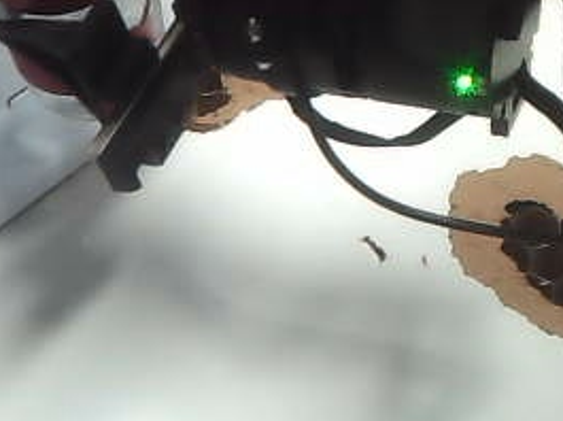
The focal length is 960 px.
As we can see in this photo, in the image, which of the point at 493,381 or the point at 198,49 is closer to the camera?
the point at 198,49

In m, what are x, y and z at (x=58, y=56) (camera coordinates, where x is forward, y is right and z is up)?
(0.341, -0.079, 0.055)

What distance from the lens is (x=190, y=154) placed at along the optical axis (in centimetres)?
49.6

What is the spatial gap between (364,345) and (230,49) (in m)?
0.16

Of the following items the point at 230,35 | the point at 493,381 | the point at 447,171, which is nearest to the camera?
the point at 230,35

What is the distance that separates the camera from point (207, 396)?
1.344ft

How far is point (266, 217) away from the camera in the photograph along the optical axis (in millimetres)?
469

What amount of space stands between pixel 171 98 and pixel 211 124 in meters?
0.17

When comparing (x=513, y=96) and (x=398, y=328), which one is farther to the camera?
(x=398, y=328)

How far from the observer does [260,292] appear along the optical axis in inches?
17.42

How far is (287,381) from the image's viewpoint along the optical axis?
1.357 feet

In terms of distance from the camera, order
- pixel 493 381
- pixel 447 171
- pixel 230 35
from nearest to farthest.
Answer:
pixel 230 35 → pixel 493 381 → pixel 447 171

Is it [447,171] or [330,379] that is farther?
[447,171]

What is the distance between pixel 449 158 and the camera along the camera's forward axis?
494 millimetres

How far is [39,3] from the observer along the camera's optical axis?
378mm

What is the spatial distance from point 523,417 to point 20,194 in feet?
0.83

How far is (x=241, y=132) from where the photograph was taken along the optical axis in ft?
1.66

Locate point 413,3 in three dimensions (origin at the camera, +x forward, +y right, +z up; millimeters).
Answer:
(278, 37, 59)

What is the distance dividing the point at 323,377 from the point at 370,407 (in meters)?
0.02

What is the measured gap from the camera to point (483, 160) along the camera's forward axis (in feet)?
1.62

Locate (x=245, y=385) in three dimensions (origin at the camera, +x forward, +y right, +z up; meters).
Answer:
(0.412, -0.016, -0.076)

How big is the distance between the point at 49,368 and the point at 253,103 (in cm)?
18.3
